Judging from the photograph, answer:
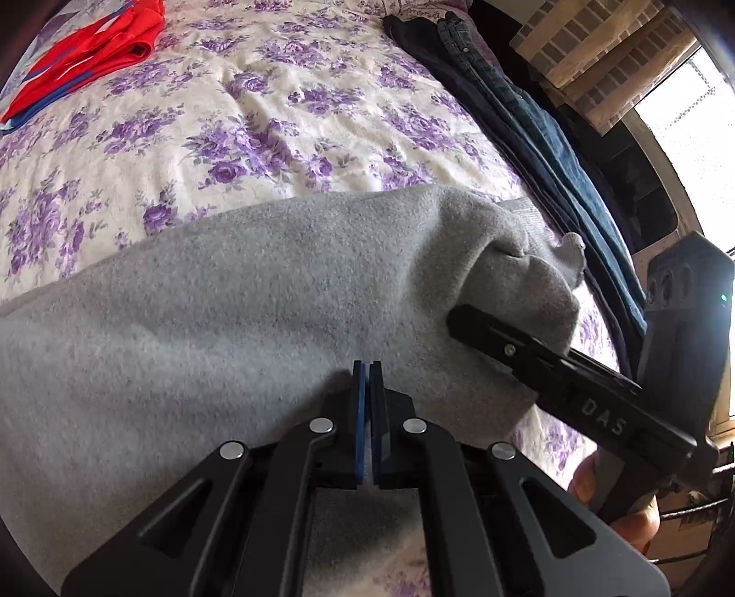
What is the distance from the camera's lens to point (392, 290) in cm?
12.4

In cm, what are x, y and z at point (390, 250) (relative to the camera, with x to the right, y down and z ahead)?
(1.1, -2.2, 12.3)

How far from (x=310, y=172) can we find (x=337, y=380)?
12.0cm

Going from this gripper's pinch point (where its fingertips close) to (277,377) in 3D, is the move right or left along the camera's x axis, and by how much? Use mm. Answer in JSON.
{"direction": "left", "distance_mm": 33}

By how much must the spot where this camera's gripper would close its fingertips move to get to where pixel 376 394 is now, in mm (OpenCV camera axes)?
(4, -3, -36)

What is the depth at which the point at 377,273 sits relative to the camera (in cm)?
12.0

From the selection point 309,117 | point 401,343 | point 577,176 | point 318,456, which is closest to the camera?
point 318,456

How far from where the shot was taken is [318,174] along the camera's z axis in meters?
0.157

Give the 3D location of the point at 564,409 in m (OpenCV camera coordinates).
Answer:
(0.072, 0.039, 0.078)

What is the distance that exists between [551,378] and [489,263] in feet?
0.219

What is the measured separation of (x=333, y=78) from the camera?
19.7 centimetres

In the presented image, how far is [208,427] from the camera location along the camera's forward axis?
3.47 inches

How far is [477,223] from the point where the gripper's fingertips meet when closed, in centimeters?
9.4

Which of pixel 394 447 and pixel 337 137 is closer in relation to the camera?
pixel 394 447

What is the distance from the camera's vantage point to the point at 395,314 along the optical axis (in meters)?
0.126

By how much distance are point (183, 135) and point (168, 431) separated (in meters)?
0.164

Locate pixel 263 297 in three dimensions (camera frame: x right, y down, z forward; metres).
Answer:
(-0.039, -0.002, 0.103)

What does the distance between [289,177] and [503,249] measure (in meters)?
0.125

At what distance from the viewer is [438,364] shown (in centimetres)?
12.8

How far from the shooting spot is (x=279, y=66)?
0.180 m

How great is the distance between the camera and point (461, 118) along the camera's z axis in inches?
9.86

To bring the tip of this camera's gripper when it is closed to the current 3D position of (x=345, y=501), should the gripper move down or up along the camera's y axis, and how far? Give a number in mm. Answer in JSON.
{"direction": "down", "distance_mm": 47}

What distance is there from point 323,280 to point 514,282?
0.094m

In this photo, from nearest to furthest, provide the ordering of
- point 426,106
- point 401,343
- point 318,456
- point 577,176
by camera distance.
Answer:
point 318,456, point 401,343, point 426,106, point 577,176

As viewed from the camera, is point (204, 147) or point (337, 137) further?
point (337, 137)

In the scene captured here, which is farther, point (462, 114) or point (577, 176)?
point (577, 176)
